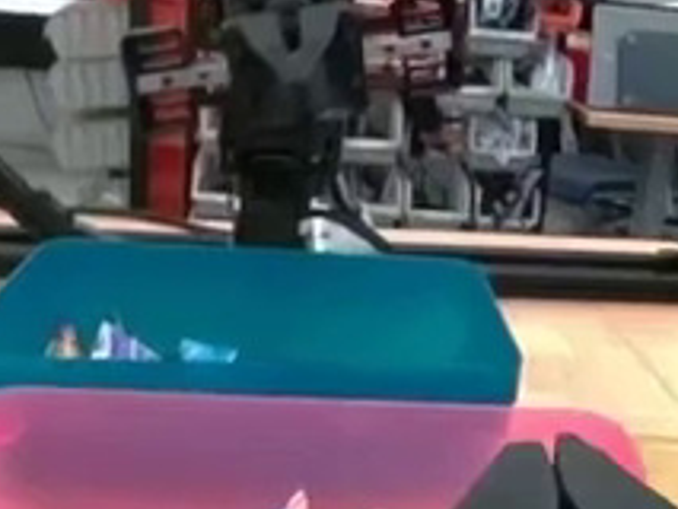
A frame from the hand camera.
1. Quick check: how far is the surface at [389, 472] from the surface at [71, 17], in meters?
2.391
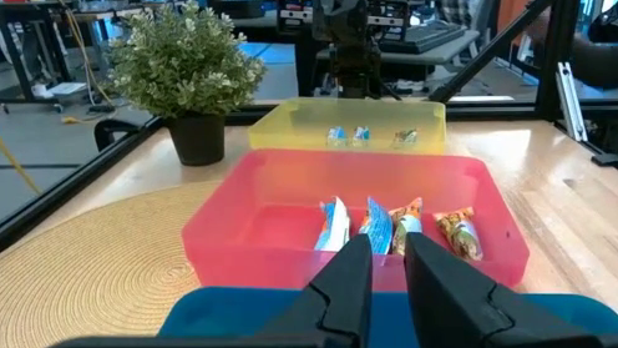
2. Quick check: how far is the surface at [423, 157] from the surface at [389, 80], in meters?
0.673
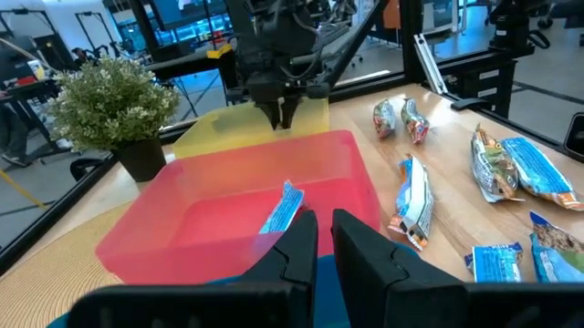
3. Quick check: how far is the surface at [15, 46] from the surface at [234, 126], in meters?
4.287
